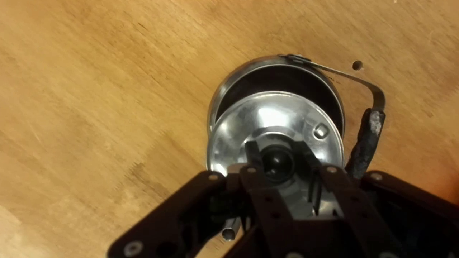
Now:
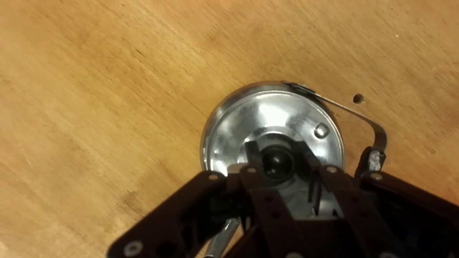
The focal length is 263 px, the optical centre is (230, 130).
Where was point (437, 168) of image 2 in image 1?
[434, 131]
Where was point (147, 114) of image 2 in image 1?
[152, 87]
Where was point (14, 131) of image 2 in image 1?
[22, 108]
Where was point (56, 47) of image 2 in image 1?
[58, 23]
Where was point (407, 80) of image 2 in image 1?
[405, 45]
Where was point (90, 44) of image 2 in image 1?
[93, 18]
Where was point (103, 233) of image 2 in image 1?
[112, 205]
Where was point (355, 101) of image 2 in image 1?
[354, 67]
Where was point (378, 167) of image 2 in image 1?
[379, 127]
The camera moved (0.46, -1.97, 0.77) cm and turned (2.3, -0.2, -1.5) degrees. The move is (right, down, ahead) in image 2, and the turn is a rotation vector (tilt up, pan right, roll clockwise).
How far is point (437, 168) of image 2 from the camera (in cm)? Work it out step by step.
In image 1: (434, 131)
Lens distortion: small
Without the rotation = (434, 131) rotated by (-2.3, 0.2, 1.5) degrees = (436, 147)
Disparity in y = 147 - 168 = -21 px
Pixels from centre = 147 - 130 = 17 px
Depth = (focal length * move down - pixels from centre * move ahead) / disparity = (263 * (-1.97) - 17 * 0.77) / (-21) = (-518.11 - 13.09) / (-21) = -531.2 / (-21) = 25.3 cm
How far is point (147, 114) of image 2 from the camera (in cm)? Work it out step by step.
In image 1: (152, 87)
Lens distortion: small
Without the rotation = (152, 87) rotated by (-2.3, 0.2, 1.5) degrees = (154, 96)
Disparity in y = 96 - 114 = -18 px
Pixels from centre = 96 - 130 = -34 px
Depth = (focal length * move down - pixels from centre * move ahead) / disparity = (263 * (-1.97) - (-34) * 0.77) / (-18) = (-518.11 - (-26.18)) / (-18) = -491.93 / (-18) = 27.3 cm
